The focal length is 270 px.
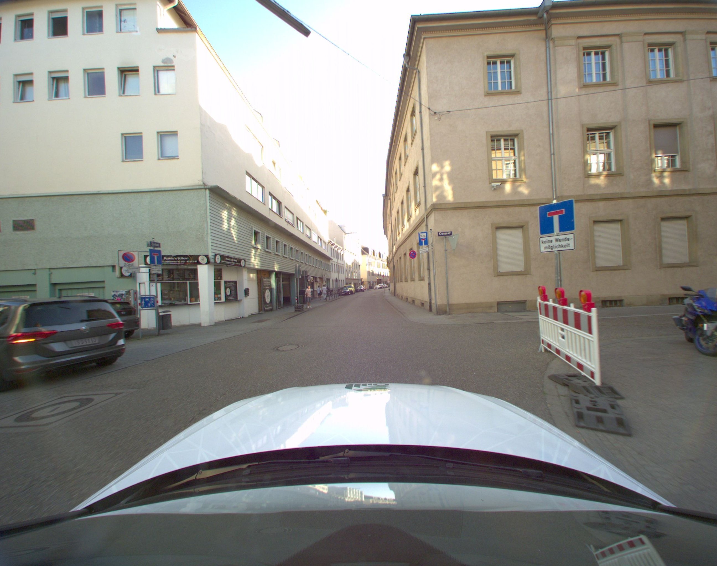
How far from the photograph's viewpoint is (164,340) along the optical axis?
30.2 feet

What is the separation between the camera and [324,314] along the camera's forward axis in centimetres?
1475

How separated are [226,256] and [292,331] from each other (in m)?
7.20

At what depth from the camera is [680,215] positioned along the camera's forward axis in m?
11.9

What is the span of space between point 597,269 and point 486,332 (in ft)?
27.4

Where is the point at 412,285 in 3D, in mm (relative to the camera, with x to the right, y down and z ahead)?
(3418, 263, 18783)

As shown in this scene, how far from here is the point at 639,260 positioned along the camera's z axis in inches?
467

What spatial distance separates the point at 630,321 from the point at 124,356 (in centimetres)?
1390

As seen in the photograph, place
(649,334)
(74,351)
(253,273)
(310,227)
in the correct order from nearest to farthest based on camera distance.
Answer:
(74,351) < (649,334) < (253,273) < (310,227)

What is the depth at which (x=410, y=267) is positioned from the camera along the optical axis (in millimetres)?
19266

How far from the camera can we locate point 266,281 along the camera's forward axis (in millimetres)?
19473

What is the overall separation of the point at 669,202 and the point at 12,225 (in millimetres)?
29817

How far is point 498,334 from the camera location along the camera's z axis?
7.12 meters

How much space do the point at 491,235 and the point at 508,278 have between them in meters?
2.05

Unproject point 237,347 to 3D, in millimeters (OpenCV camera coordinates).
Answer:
(-3288, 1698, 7013)

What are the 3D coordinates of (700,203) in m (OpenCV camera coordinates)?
(14.89, -3.40, 11.85)

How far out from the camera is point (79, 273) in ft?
40.7

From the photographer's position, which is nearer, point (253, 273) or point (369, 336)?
point (369, 336)

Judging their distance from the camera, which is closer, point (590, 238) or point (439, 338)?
point (439, 338)

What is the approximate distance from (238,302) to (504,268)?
14.3m

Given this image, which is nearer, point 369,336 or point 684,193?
point 369,336

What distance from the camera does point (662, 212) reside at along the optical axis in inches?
468

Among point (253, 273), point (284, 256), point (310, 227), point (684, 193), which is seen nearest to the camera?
point (684, 193)
